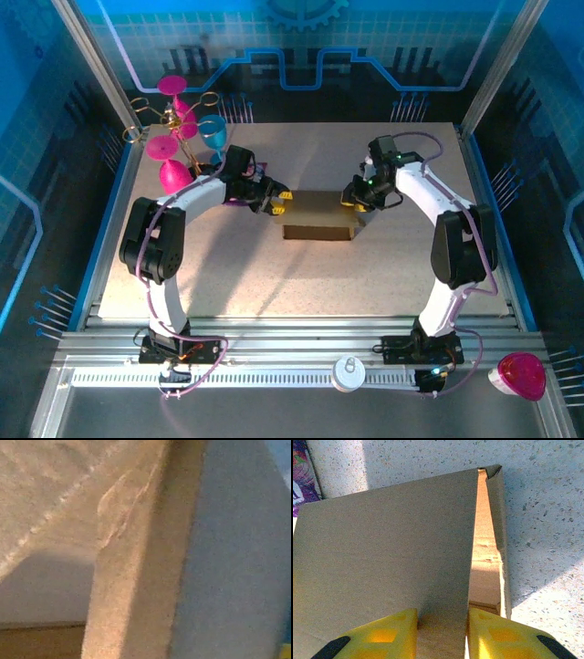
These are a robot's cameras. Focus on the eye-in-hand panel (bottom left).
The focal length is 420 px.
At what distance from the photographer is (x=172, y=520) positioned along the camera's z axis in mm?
95

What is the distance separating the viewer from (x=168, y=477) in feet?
0.319

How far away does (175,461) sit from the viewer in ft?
0.317

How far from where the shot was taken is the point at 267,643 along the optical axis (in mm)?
196

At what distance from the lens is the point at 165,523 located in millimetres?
96

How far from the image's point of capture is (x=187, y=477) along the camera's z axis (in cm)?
9.5
